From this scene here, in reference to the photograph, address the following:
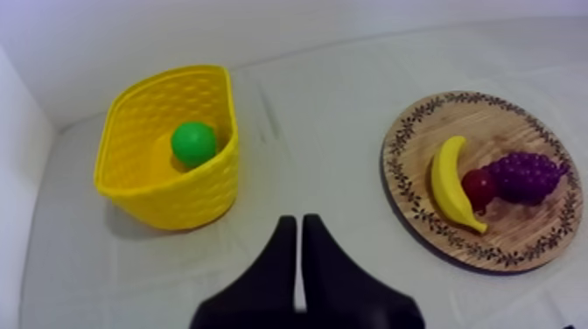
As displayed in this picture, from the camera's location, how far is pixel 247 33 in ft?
2.04

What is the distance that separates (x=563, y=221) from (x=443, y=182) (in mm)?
202

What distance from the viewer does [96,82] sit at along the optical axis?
1.958 ft

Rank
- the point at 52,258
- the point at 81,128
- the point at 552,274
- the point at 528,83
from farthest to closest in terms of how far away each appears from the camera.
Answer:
the point at 81,128 → the point at 528,83 → the point at 52,258 → the point at 552,274

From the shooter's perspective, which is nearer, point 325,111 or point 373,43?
point 325,111

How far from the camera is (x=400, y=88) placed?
1.890 ft

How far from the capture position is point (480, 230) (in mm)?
372

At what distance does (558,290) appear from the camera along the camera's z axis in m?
0.31

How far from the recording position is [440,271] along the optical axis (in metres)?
0.36

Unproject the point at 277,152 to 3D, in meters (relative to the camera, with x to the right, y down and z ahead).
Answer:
(-0.024, -0.021, 0.514)

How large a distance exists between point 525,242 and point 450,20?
568 millimetres

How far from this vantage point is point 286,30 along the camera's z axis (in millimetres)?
636

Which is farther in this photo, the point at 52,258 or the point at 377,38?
the point at 377,38

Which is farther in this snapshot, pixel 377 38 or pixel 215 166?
pixel 377 38

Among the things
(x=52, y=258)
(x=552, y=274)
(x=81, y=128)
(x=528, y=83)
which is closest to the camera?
(x=552, y=274)

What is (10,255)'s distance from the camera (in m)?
0.41

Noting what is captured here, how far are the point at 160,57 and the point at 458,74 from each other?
583 millimetres

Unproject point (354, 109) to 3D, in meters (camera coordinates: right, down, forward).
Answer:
(0.102, -0.095, 0.553)

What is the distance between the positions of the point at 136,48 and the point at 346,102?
412mm

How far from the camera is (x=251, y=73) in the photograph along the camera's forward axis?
647 mm

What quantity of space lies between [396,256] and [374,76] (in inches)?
13.97

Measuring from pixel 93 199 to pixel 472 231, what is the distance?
1.906ft

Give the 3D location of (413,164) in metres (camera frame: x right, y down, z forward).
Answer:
(0.169, -0.003, 0.458)
